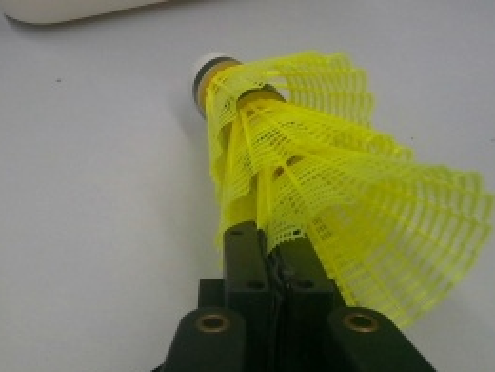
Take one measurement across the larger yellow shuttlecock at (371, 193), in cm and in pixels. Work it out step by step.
True size ~ 12.7 cm
Opposite edges: (194, 93), (476, 253)
Size in pixels = sqrt((476 - 194)**2 + (253 - 93)**2) = 324 px
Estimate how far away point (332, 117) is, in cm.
12.4
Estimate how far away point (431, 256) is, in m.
0.15
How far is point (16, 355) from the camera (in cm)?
12.9
